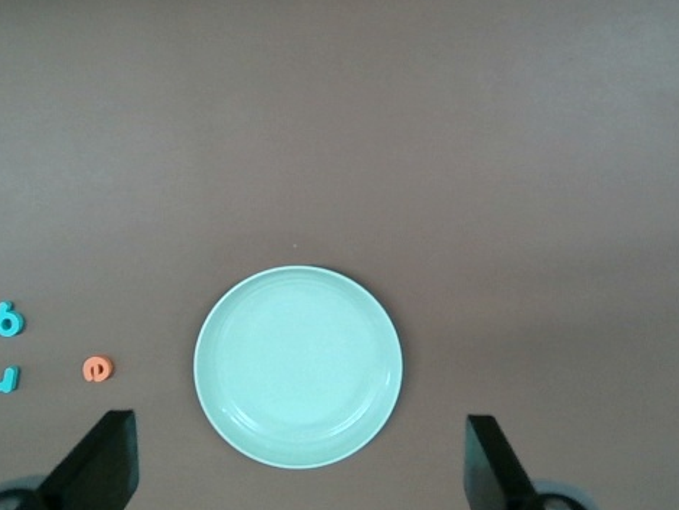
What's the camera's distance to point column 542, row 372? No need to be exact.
The distance from the camera to point column 542, row 372 is 57 centimeters.
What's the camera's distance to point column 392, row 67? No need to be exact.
The distance from the camera to point column 392, row 67 is 53 centimeters.
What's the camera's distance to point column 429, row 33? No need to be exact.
The distance from the camera to point column 429, row 33 is 53 centimeters.
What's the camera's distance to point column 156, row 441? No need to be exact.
The distance from the camera to point column 156, row 441 is 57 centimeters.
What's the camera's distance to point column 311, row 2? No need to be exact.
The distance from the camera to point column 311, row 2 is 52 centimeters.
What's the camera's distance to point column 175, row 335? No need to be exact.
The distance from the camera to point column 175, row 335 is 56 centimeters.
